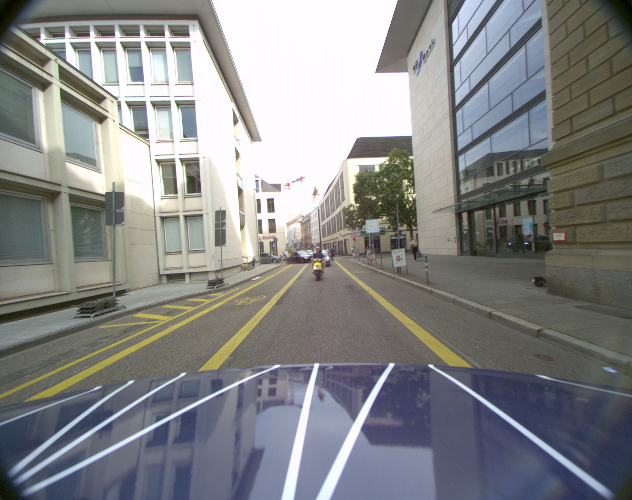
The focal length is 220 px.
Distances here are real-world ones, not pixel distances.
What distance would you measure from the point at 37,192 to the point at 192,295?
18.8 ft

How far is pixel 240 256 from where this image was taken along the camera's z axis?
1771cm

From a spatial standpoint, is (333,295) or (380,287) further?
(380,287)

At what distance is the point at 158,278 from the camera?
1246cm

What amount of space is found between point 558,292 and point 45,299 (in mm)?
14429

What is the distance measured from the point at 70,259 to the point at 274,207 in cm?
3869

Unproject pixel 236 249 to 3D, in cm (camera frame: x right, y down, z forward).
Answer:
(-616, -23, 1694)

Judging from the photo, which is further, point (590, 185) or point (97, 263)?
point (97, 263)

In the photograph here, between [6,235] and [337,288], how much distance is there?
10796mm

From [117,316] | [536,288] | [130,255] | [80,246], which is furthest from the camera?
[130,255]

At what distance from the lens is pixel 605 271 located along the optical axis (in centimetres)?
415

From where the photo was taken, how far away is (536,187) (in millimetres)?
10203

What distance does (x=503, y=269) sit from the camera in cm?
980

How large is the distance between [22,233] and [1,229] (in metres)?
0.49

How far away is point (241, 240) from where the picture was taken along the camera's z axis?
18.3 metres

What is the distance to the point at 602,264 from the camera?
13.8 ft

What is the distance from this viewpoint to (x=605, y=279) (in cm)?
418

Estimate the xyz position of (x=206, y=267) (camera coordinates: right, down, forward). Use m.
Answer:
(-6.25, 0.85, 12.54)

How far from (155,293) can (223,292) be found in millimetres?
3191

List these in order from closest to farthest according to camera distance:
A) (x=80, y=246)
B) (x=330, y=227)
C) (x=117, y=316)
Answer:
(x=117, y=316)
(x=80, y=246)
(x=330, y=227)

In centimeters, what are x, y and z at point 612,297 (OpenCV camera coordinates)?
(544, 83, 408)

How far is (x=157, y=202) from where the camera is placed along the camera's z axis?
40.7 ft
